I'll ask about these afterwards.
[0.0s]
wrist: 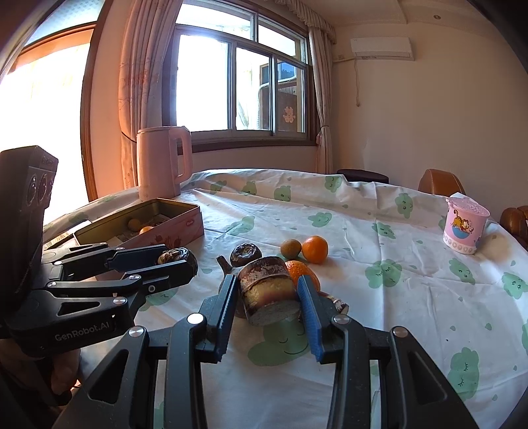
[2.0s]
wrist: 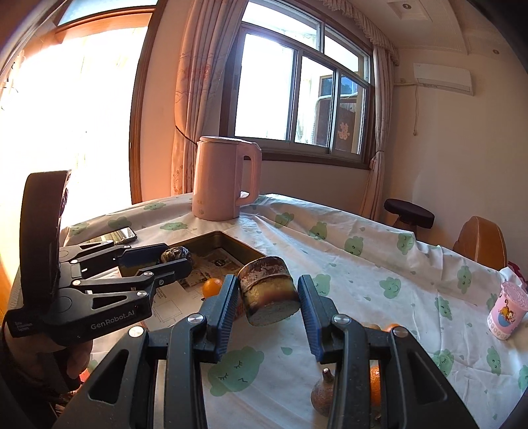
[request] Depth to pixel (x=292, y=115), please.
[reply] 1.42 meters
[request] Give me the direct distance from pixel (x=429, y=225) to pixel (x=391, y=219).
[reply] 0.61 meters
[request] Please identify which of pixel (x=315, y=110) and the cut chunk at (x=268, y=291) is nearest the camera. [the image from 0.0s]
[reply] The cut chunk at (x=268, y=291)
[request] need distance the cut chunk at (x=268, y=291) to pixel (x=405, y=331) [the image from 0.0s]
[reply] 0.07 meters
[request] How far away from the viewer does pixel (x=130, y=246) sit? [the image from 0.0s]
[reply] 0.21 meters
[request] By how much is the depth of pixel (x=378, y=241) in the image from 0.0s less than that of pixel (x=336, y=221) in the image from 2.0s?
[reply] 0.18 meters
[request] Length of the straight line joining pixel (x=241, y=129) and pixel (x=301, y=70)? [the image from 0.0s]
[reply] 1.22 meters
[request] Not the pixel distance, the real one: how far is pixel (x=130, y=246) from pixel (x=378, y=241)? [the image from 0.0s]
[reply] 0.36 meters
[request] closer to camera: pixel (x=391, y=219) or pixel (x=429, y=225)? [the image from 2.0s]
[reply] Pixel (x=429, y=225)
